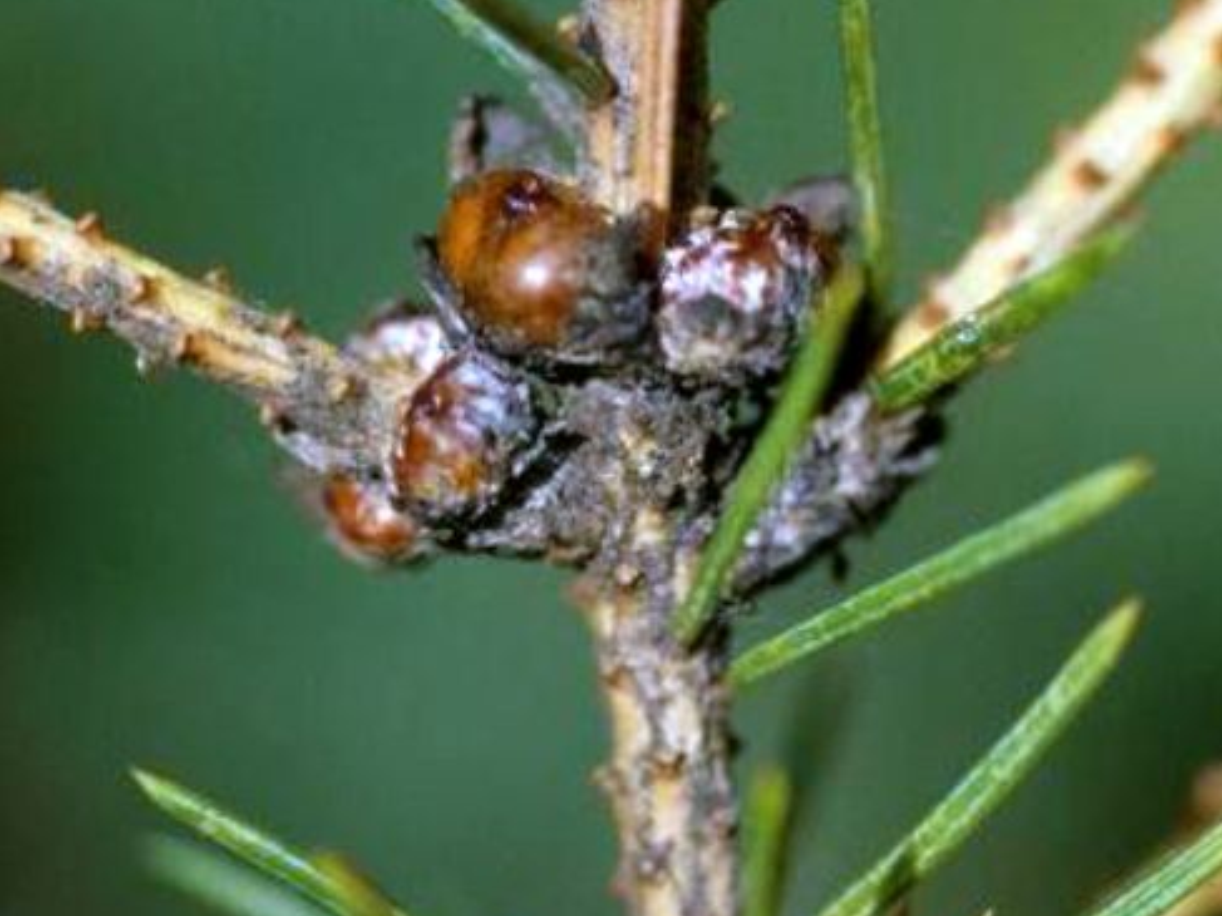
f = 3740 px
Input: What's the camera's distance to the glossy brown scale at (540,267), in millimeters?
Output: 90
Input: how far is the glossy brown scale at (540,267) from the point at (616,455) in real life
Answer in millimeters.
Output: 7
Input: Guess how far the cluster of scale insects is from the lens. Answer in millimeters.
Output: 92
Input: Please report the distance between the lens and the point at (616,61). Answer in millimeters.
Output: 92
Input: Next, the distance between the cluster of scale insects at (570,362) and the point at (616,61). Answer in millimeters.
Output: 7
